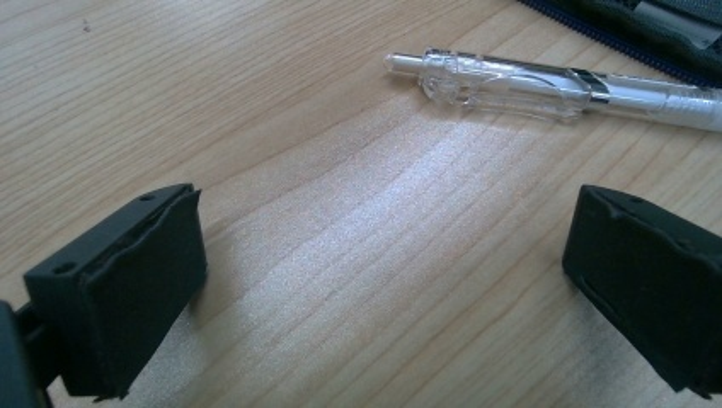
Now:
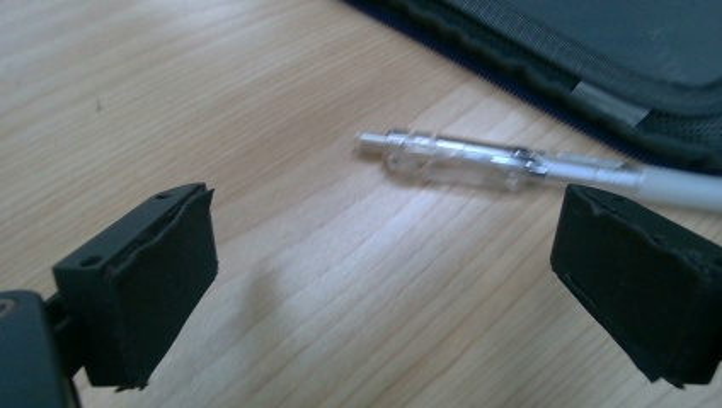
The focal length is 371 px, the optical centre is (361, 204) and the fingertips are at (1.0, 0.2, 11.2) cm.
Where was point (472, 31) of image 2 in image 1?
out of view
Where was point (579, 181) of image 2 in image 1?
[646, 107]
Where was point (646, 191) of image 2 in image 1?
out of view
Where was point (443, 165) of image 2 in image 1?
[489, 90]
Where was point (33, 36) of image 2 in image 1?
out of view
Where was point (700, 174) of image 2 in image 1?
out of view
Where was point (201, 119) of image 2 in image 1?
[207, 43]
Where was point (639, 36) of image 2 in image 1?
out of view
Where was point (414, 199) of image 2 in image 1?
[455, 129]
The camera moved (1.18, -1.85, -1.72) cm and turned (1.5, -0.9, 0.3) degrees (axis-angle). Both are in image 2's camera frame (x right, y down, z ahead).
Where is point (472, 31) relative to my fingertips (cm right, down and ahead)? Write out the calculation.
In image 1: out of view, so can't triangulate
Depth by eye ≈ 14.8 cm
Right of the camera = (x - centre x) * depth / focal length = (472 - 361) * 14.8 / 371 = 4.4 cm
Down from the camera = (y - centre y) * depth / focal length = (31 - 204) * 14.8 / 371 = -6.9 cm
Offset = (right, down, depth) - fingertips = (4.4, -6.9, 14.8) - (1.0, 0.2, 11.2) = (3.4, -7.1, 3.6) cm
If I closed now, would that point be between the fingertips? no
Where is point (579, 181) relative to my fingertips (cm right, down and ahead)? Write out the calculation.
In image 1: (646, 107)
Lens distortion: small
With the camera's turn undone = (646, 107) rotated by (-1.5, 0.9, -0.3) degrees = (653, 115)
Shift in x = 653 - 579 = 74 px
Pixels from centre = 653 - 361 = 292 px
Depth = (focal length * move right - pixels from centre * move ahead) / shift = (371 * 1.18 - 292 * (-1.72)) / 74 = (437.78 - (-502.24)) / 74 = 940.02 / 74 = 12.7 cm
Right of the camera = (x - centre x) * depth / focal length = (579 - 361) * 12.7 / 371 = 7.5 cm
Down from the camera = (y - centre y) * depth / focal length = (181 - 204) * 12.7 / 371 = -0.8 cm
Offset = (right, down, depth) - fingertips = (7.5, -0.8, 12.7) - (1.0, 0.2, 11.2) = (6.5, -1.0, 1.5) cm
If I closed now, would that point be between the fingertips? no
